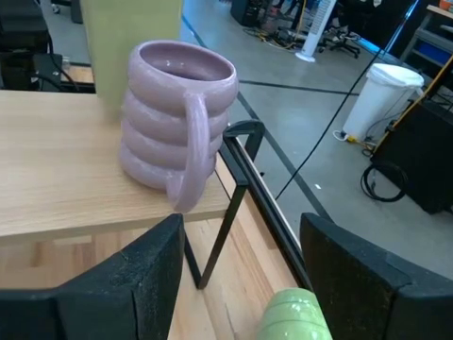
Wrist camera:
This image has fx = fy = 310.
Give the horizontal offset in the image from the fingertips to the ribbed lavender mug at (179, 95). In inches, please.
1.4 inches left, approximately.

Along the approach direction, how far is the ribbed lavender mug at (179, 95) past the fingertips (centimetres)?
About 10.9 centimetres along the axis.

